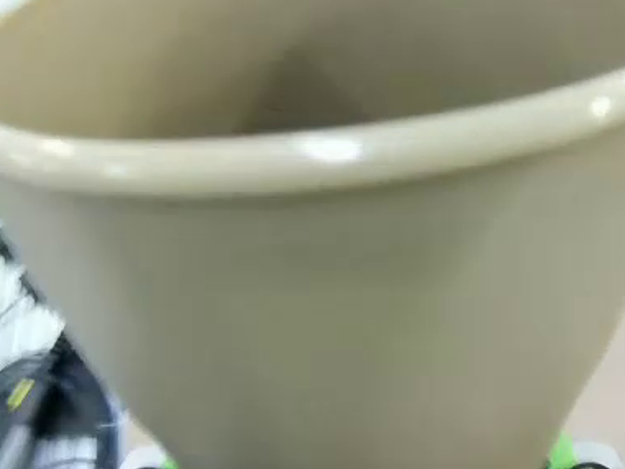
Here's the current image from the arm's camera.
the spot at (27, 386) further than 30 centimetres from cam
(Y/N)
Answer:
Y
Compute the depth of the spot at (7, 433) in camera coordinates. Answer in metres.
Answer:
roughly 0.582 metres
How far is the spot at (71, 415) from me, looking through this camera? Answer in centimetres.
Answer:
roughly 63.4 centimetres
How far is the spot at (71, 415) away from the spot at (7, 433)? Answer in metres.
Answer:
roughly 0.082 metres
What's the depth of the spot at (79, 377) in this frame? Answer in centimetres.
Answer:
roughly 65.4 centimetres
